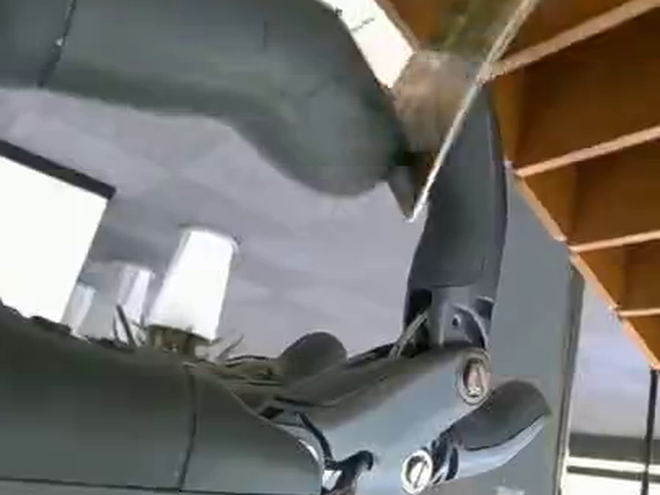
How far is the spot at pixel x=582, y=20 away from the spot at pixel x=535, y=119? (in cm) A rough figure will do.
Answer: 4 cm
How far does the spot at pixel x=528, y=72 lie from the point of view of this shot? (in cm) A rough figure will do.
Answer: 16 cm
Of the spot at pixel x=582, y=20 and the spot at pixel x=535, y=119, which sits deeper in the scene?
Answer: the spot at pixel x=535, y=119
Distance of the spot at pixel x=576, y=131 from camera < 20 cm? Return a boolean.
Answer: true
